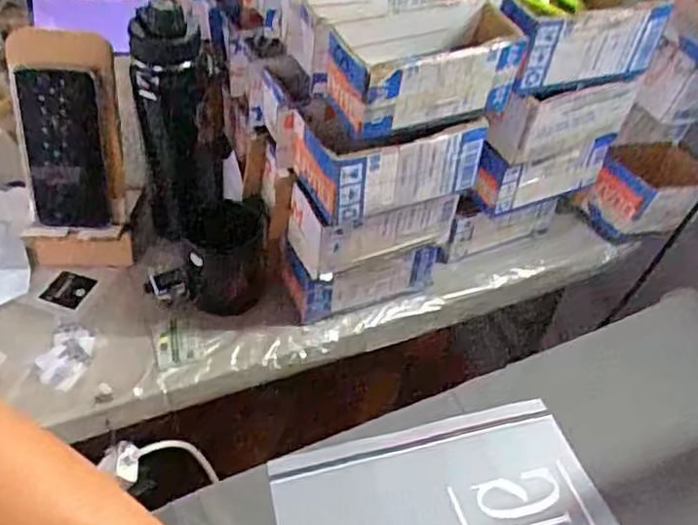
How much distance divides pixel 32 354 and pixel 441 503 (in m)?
0.456

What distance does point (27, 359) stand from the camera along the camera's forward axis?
69.8 cm

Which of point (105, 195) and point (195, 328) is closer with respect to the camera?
point (195, 328)

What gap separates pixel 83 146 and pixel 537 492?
0.657 metres

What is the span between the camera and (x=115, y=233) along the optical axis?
0.755m

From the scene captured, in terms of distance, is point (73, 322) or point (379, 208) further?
point (73, 322)

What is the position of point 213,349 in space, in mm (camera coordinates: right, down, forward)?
(-143, 92, 724)

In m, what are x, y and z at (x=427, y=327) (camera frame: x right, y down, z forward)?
(0.092, 0.076, 0.802)

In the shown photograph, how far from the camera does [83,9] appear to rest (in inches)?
35.94

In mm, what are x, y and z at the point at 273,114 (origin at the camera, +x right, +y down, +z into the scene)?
(-77, -150, 693)

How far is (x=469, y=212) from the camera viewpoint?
0.771m

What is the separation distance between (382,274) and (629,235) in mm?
349

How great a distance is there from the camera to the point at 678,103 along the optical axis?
0.765 metres

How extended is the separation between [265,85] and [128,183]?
0.286 metres

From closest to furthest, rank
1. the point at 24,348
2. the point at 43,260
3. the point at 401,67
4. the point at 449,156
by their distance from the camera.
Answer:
the point at 401,67, the point at 449,156, the point at 24,348, the point at 43,260

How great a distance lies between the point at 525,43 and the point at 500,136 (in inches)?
4.46

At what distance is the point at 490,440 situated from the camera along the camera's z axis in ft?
1.671

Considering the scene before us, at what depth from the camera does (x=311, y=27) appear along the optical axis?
0.597 meters

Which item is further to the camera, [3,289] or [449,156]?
[3,289]

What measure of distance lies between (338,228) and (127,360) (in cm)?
26.8

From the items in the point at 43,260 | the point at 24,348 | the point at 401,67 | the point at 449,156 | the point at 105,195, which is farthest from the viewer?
the point at 105,195

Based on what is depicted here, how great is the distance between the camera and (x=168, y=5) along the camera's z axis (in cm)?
65.8

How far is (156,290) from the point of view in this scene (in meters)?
0.747
